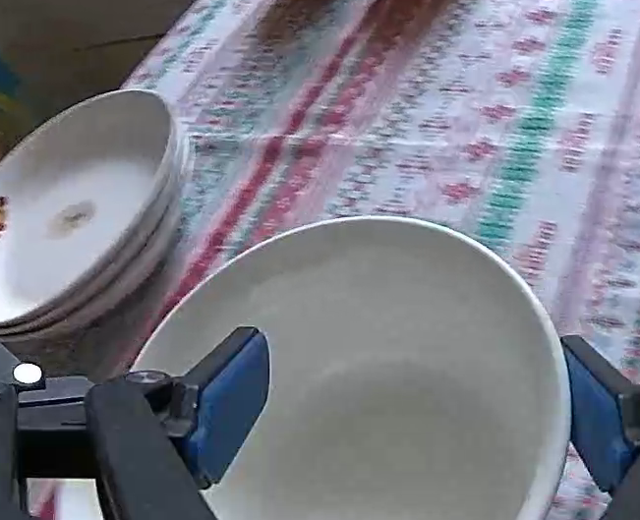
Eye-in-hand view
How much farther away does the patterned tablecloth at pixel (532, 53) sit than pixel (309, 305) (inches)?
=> 8 inches.
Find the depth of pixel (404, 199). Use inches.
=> 14 inches.
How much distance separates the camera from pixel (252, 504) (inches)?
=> 7 inches.
